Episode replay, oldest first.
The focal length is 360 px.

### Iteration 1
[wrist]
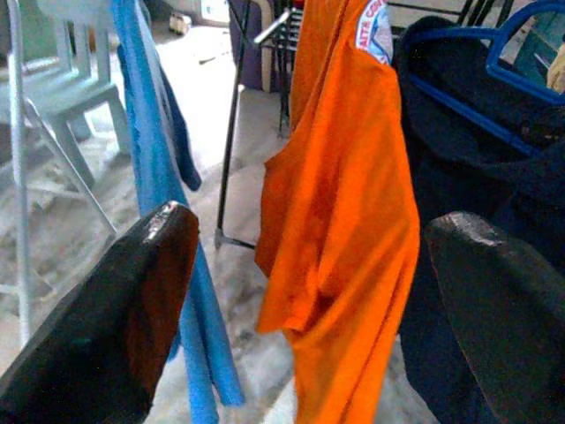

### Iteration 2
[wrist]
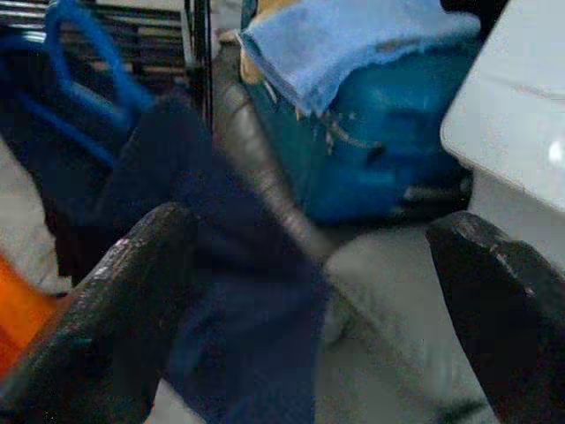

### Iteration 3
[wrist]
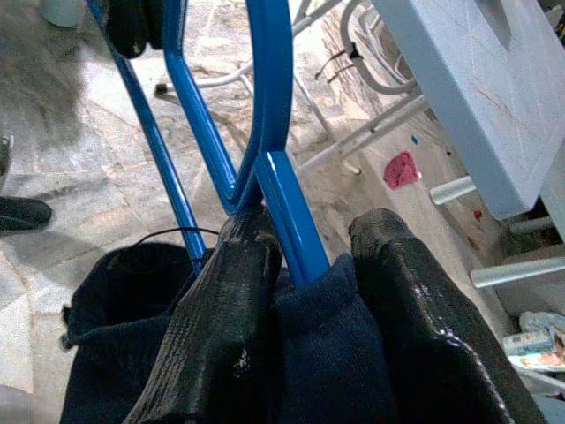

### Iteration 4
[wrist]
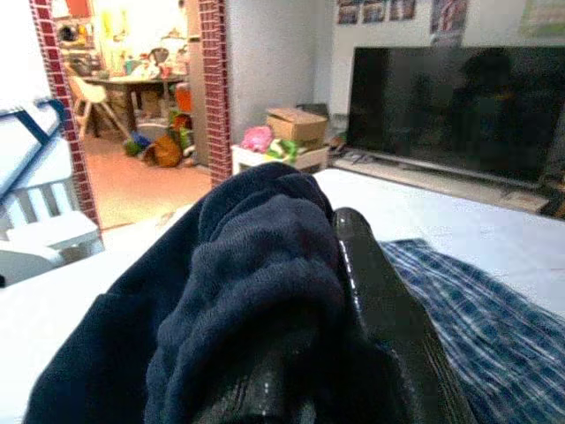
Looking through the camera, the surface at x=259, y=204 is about 8.5 cm away.
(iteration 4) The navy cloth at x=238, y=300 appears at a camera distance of 5.9 cm.
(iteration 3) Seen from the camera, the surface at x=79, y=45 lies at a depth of 95.9 cm.
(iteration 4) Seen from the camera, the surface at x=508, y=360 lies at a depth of 23.3 cm.
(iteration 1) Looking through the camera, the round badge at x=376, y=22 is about 26.8 cm away.
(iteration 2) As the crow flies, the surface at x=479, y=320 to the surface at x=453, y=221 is 2.5 cm.
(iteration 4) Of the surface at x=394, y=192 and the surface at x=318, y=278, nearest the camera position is the surface at x=318, y=278.
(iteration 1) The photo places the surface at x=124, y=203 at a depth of 110.7 cm.
